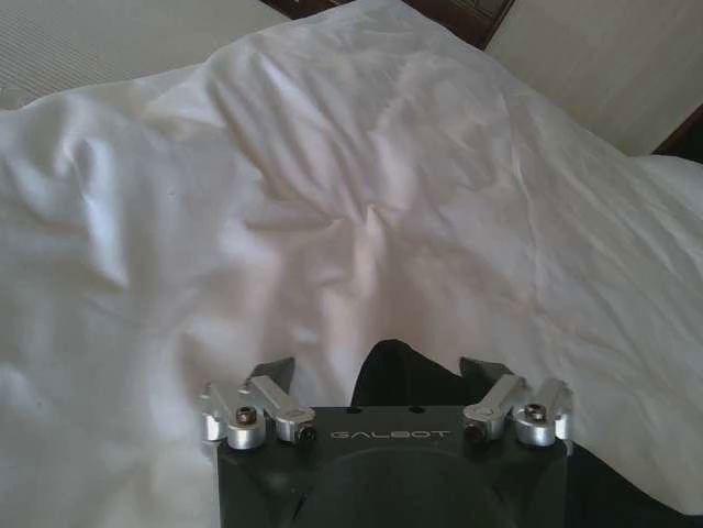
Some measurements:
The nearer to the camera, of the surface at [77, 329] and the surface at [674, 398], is the surface at [77, 329].
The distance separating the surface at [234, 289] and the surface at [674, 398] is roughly 397 mm.
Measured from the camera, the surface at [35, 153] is 218 mm away.
